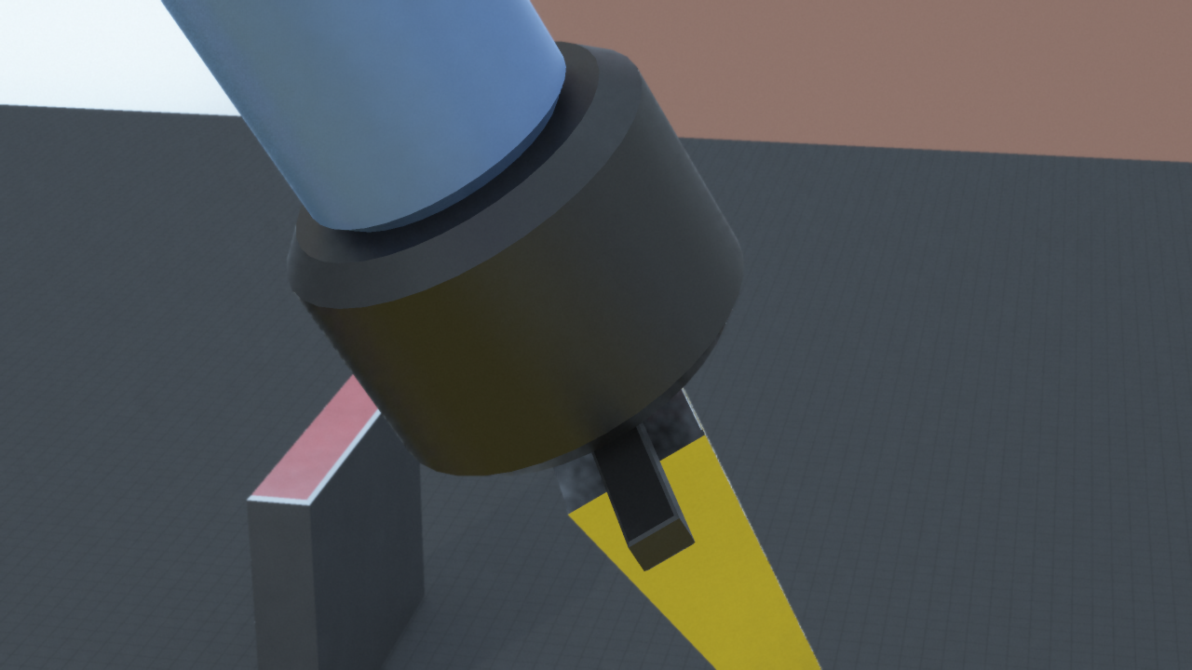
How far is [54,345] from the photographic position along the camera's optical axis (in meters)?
3.712

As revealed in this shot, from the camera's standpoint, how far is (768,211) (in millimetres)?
4387

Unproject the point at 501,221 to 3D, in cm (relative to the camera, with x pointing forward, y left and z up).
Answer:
(32.2, 1.4, 1.6)

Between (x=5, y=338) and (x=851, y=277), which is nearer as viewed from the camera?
(x=5, y=338)

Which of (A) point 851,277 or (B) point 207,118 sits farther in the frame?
(B) point 207,118

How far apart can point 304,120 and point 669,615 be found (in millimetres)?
106

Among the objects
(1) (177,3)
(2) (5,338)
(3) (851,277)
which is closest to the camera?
(1) (177,3)

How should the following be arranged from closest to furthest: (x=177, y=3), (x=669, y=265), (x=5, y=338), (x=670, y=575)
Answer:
(x=177, y=3), (x=669, y=265), (x=670, y=575), (x=5, y=338)

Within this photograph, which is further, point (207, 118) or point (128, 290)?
point (207, 118)

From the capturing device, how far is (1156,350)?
12.006 ft

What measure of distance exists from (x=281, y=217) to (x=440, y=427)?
4.081 m

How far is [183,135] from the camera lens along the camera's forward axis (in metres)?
4.945

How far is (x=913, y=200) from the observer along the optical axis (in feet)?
14.601

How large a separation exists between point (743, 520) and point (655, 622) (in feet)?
8.025

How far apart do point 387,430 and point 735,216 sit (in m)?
1.835

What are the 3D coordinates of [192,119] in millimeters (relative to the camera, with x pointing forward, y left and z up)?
(5071, 919, 491)

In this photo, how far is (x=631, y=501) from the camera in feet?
1.082

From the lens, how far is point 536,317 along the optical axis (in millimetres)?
327

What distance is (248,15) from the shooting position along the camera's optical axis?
310mm

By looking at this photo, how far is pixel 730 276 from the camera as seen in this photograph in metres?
0.349

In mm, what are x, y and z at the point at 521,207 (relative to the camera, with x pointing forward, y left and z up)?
(323, 11, 18)

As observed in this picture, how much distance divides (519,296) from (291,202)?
4191 millimetres

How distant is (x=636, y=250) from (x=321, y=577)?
6.981 feet
